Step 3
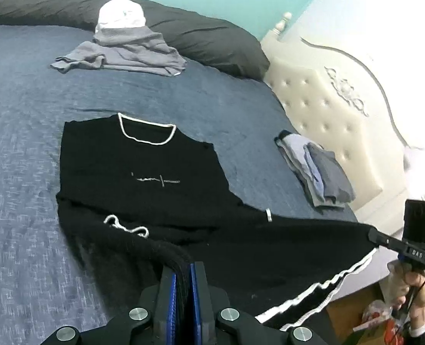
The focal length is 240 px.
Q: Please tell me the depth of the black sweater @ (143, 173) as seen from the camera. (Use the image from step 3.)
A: It's about 49.0 centimeters away.
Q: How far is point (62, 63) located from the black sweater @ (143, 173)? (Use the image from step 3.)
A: approx 47.3 centimeters
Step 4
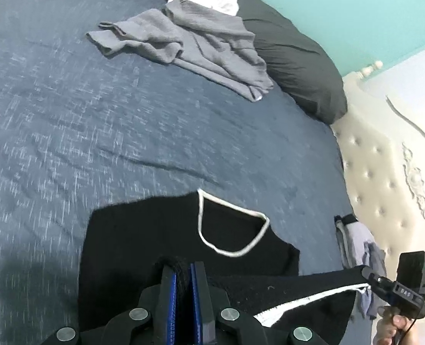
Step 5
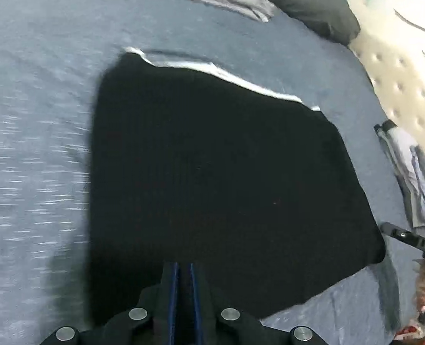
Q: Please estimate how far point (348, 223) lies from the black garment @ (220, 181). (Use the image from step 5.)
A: About 24.0 centimeters.
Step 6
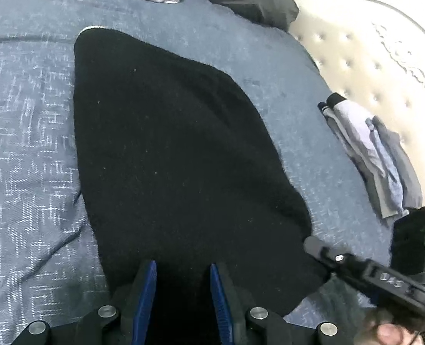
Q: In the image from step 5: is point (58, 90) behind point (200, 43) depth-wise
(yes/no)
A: No.
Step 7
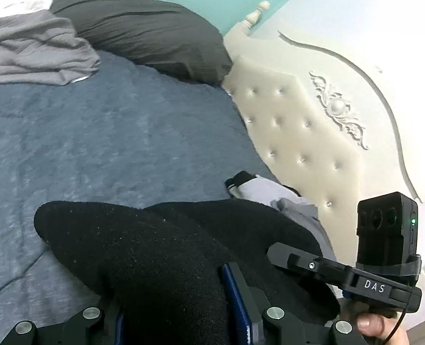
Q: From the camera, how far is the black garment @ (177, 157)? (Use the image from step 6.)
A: Somewhere near 17.4 centimeters.
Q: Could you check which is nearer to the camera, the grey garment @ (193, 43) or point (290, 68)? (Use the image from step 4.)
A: The grey garment @ (193, 43) is closer to the camera.
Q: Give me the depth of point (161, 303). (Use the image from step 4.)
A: Close to 8.2 centimeters.
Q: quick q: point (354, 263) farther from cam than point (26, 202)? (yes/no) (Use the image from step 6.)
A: Yes.
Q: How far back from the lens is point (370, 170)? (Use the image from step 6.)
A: The depth is 50.0 centimeters.
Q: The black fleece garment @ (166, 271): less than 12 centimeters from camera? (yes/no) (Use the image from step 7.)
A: Yes.
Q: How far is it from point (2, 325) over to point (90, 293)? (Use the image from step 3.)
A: I'd say 14.7 centimeters.
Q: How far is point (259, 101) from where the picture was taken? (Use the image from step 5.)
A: Looks like 33.0 centimeters.
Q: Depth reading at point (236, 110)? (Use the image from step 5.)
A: I'd say 29.6 centimeters.
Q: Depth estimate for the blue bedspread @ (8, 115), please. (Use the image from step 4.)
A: Depth: 17.8 centimeters.
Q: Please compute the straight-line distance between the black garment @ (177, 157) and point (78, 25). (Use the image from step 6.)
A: Looks like 27.9 centimeters.
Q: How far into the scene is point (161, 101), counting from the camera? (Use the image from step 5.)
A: It's roughly 24.4 centimeters from the lens.
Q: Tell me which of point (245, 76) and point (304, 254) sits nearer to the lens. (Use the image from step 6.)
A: point (304, 254)
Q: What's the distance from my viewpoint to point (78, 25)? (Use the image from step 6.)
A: I'd estimate 25.9 centimeters.
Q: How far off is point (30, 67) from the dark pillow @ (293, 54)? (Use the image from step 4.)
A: I get 90.4 centimeters.
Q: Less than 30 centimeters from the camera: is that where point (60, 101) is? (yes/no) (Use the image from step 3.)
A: No.
